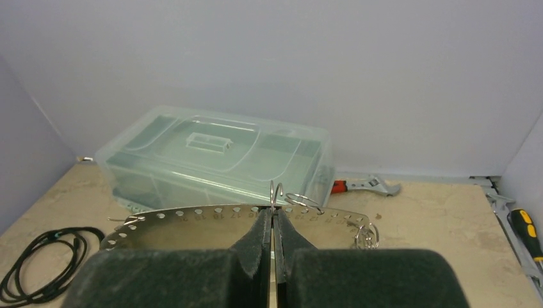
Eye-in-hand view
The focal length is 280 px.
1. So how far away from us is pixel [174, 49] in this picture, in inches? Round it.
23 inches
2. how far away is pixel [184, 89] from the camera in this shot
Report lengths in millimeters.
642 millimeters
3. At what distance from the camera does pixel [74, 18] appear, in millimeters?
575 millimeters
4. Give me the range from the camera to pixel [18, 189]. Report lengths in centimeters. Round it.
72 centimeters
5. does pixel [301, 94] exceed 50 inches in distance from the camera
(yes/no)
no
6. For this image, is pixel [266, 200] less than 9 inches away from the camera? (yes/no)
no
